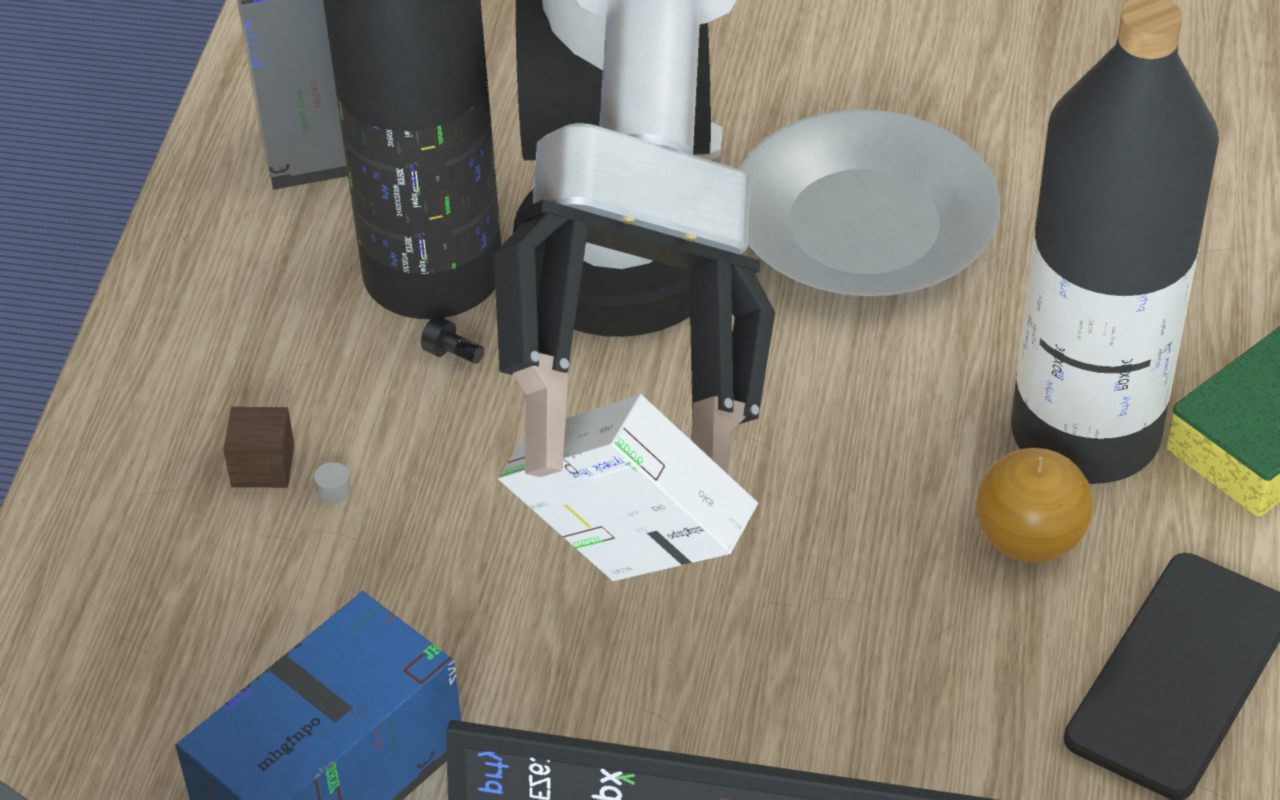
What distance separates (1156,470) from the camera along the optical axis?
1526 mm

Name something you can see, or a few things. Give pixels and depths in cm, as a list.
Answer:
- block (259, 447): 150.8 cm
- cap (332, 482): 151.5 cm

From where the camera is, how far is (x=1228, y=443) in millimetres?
1488

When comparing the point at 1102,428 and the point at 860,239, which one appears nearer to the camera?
the point at 1102,428

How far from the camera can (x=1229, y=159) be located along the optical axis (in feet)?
5.570

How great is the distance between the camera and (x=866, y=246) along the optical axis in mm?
1647

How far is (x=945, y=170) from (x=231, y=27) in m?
0.501

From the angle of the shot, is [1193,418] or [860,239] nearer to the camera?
[1193,418]

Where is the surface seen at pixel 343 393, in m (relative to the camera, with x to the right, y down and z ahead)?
(-0.177, -0.004, 1.579)

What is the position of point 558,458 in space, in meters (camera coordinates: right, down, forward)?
(-0.035, 0.025, 1.130)

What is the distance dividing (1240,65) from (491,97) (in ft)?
1.632

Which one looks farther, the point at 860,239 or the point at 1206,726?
the point at 860,239

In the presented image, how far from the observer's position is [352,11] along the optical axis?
4.753 feet

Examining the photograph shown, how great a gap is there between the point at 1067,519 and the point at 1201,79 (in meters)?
0.434

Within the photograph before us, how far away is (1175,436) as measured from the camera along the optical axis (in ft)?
4.989

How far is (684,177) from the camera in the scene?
3.886ft

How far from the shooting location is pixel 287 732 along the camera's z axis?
4.338 ft

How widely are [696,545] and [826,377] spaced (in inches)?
18.00
